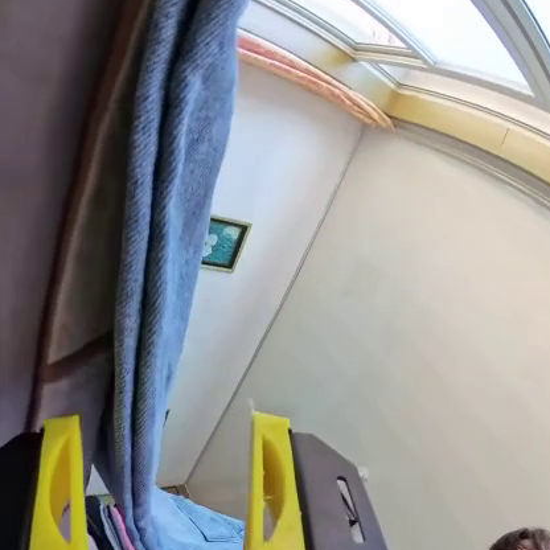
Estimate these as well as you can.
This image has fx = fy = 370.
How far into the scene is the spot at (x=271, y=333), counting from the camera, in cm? 371 cm
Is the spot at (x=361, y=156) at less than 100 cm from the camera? No
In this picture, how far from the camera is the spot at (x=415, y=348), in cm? 255 cm
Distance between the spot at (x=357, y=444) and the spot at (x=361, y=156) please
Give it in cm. 226 cm
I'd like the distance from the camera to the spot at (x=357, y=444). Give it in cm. 273 cm
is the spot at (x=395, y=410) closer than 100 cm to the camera No
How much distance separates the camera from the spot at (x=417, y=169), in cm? 274 cm
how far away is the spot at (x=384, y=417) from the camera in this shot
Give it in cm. 261 cm
